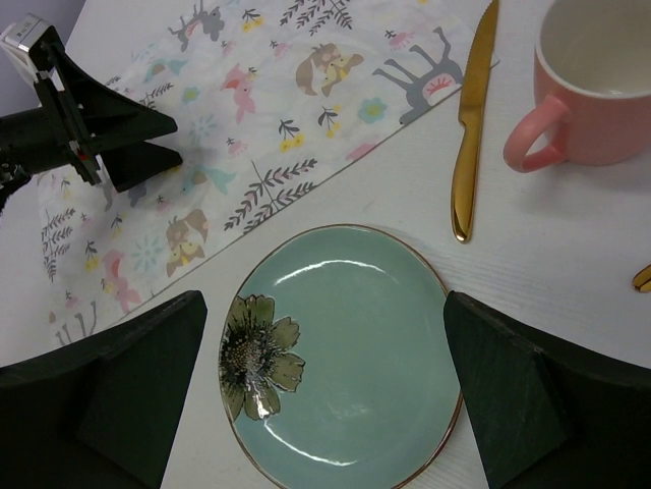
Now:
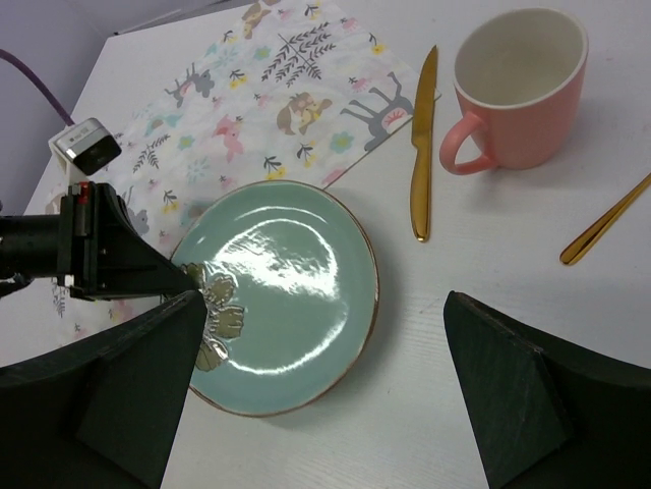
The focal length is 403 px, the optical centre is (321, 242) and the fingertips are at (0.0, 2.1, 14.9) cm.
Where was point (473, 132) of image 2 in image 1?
[553, 122]
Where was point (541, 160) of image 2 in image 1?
[622, 158]
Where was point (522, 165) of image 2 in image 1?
[596, 162]
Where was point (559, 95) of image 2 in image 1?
out of view
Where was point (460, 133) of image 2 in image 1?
[537, 123]
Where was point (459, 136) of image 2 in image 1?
[535, 126]
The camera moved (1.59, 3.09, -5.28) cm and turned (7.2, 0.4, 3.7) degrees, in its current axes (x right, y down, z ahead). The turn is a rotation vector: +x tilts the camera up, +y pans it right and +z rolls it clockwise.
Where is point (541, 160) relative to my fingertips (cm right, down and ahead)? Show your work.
Same point in image 1: (622, 158)
Lens distortion: small
With the camera's turn undone = (622, 158) rotated by (-7.2, -0.4, -3.7) degrees = (607, 191)
Disparity in x = 607 − 541 = 66 px
Pixels from centre = 607 − 321 = 286 px
Depth = (focal length × move right − pixels from centre × move ahead) / disparity = (403 × 1.59 − 286 × (-5.28)) / 66 = (640.77 − (-1510.08)) / 66 = 2150.85 / 66 = 32.6 cm
Right of the camera ≈ 18.0 cm
Down from the camera ≈ -6.7 cm
Offset = (right, down, depth) − fingertips = (18.0, -6.7, 32.6) − (0.0, 2.1, 14.9) = (18.0, -8.8, 17.7) cm
Between the fingers? no
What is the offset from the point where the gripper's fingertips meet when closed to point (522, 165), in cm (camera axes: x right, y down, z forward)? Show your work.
Same point in image 1: (596, 162)
Lens distortion: small
With the camera's turn undone = (596, 162) rotated by (-7.2, -0.4, -3.7) degrees = (583, 197)
Disparity in x = 583 − 522 = 61 px
Pixels from centre = 583 − 321 = 262 px
Depth = (focal length × move right − pixels from centre × move ahead) / disparity = (403 × 1.59 − 262 × (-5.28)) / 61 = (640.77 − (-1383.36)) / 61 = 2024.13 / 61 = 33.2 cm
Right of the camera ≈ 16.8 cm
Down from the camera ≈ -6.4 cm
Offset = (right, down, depth) − fingertips = (16.8, -6.4, 33.2) − (0.0, 2.1, 14.9) = (16.8, -8.5, 18.3) cm
Between the fingers? no
